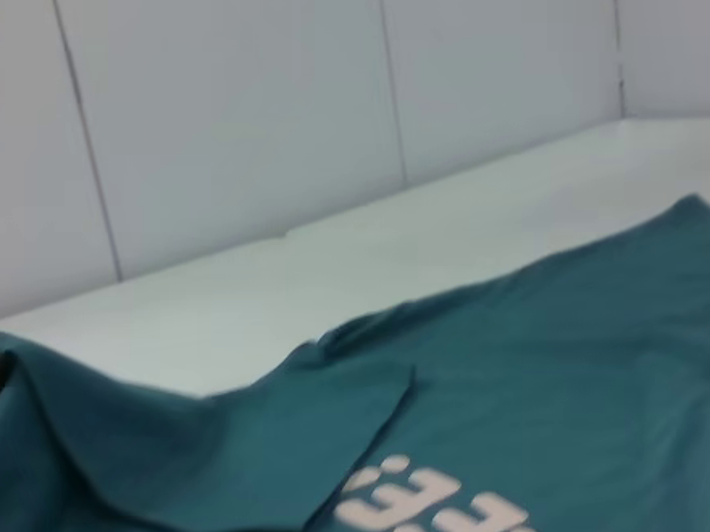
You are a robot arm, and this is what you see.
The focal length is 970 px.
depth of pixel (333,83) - 1.122 m
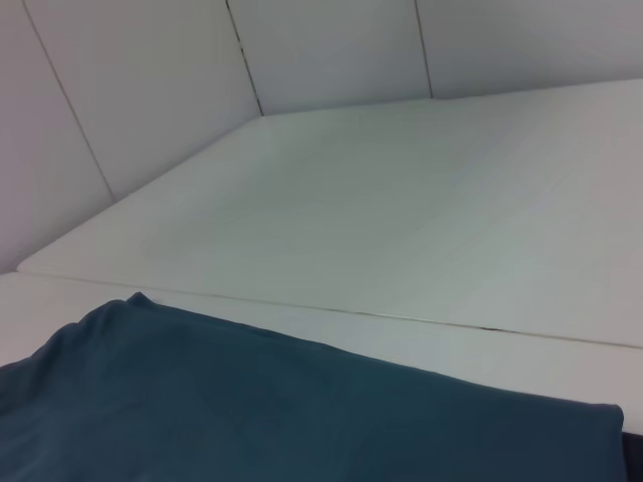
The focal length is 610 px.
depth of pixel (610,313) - 0.447 m
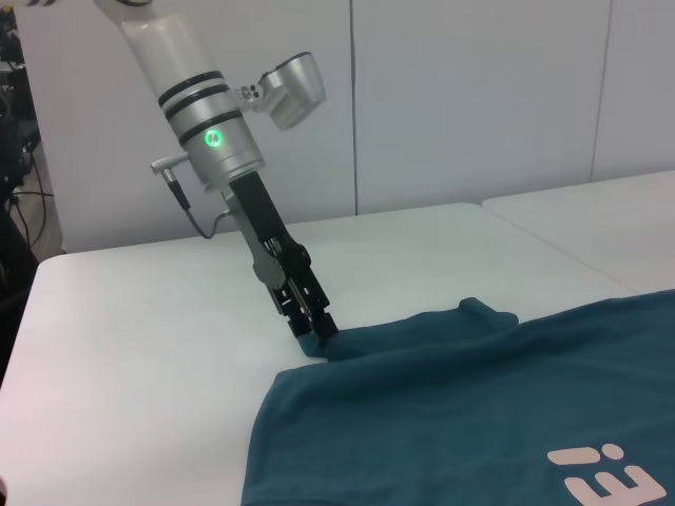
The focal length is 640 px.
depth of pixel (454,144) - 0.935 m
